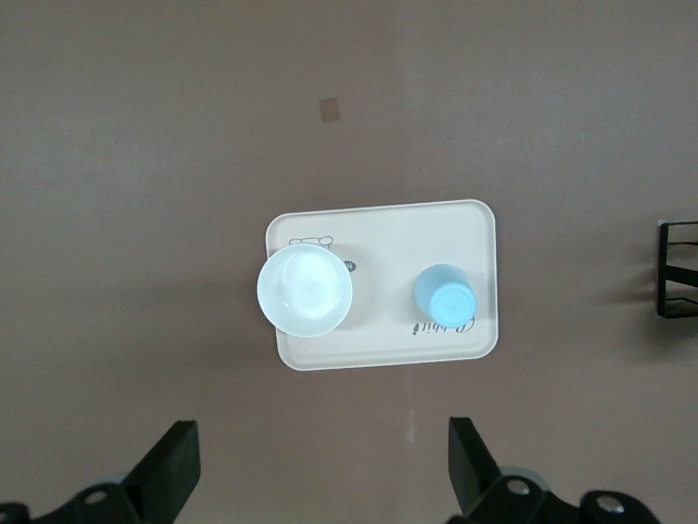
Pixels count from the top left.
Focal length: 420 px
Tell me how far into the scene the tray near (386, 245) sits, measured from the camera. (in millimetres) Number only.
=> 571
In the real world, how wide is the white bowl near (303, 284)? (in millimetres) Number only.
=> 118
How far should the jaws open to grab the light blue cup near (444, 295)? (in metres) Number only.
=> 0.066
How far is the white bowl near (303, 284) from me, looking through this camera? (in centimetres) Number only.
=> 56.5
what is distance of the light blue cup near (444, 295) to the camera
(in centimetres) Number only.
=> 48.8
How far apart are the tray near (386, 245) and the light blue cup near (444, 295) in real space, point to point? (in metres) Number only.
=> 0.119
